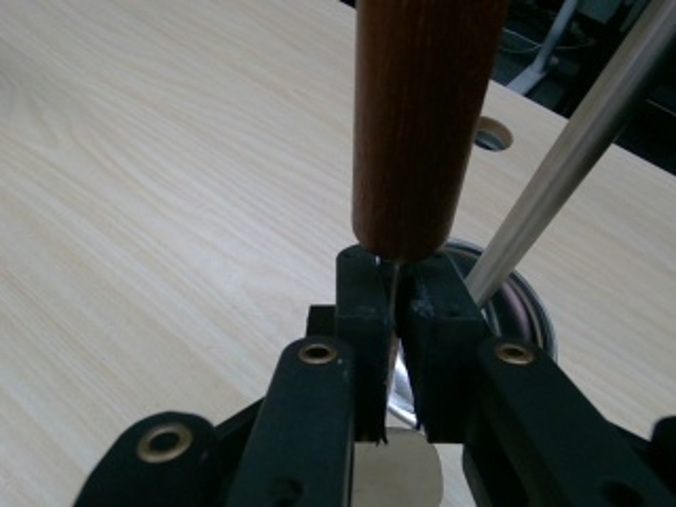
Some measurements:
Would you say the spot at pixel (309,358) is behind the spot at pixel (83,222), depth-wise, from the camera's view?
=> no
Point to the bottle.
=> not in the image
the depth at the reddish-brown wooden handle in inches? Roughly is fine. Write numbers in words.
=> three inches
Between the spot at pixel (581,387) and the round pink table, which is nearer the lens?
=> can't see any round pink table
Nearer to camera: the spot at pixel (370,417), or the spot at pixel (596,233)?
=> the spot at pixel (370,417)
